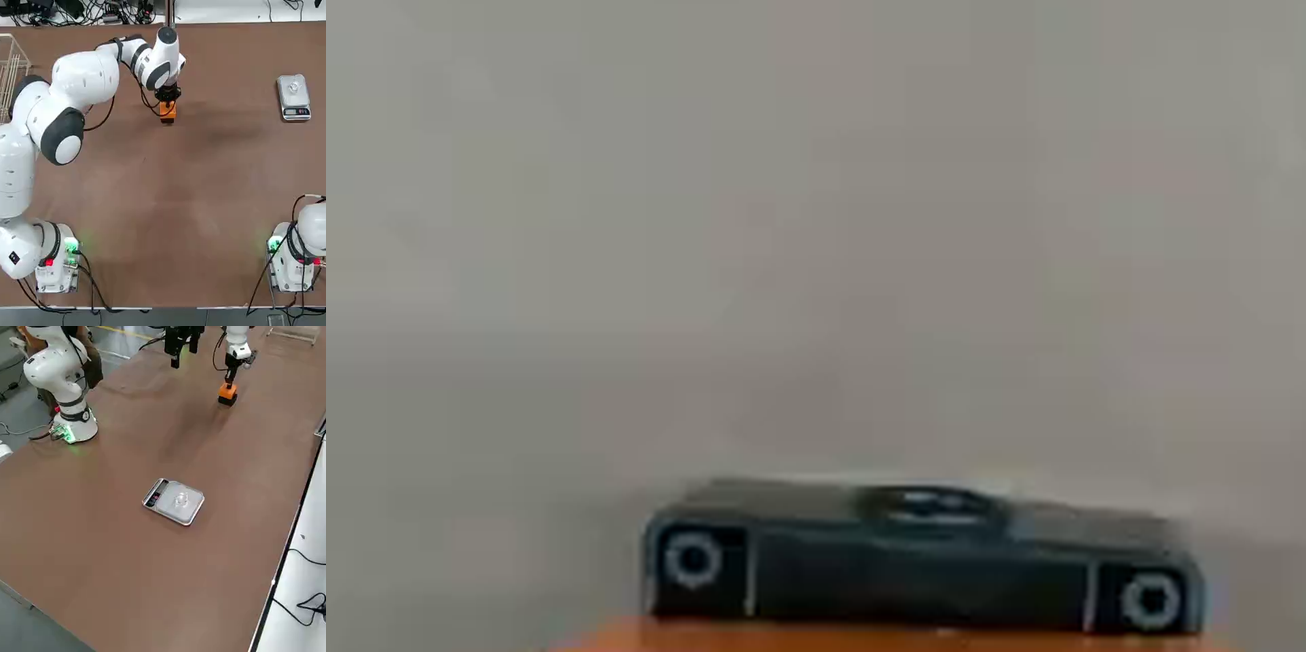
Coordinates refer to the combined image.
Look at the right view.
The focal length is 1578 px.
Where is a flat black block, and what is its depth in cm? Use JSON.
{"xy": [919, 565], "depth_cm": 19.3}
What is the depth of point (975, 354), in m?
0.221
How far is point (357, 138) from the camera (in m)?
0.218
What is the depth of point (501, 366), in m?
0.222
